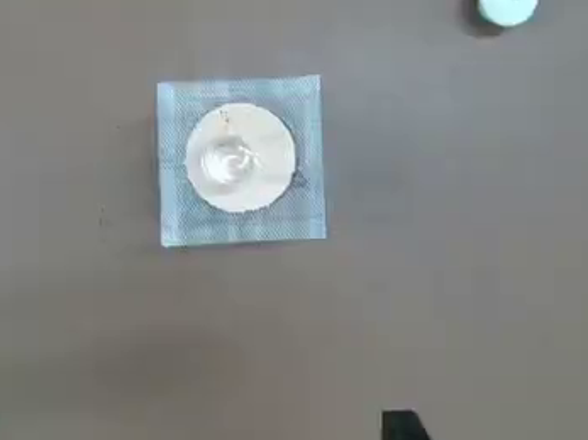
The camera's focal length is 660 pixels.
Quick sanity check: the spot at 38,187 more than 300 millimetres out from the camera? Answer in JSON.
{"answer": true}

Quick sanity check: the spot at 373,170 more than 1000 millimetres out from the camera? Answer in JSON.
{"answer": false}

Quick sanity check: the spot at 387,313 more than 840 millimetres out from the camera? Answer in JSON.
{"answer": false}

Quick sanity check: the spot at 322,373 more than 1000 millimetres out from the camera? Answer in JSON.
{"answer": false}

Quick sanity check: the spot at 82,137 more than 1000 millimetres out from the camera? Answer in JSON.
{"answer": false}

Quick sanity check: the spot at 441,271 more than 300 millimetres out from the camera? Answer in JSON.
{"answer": true}

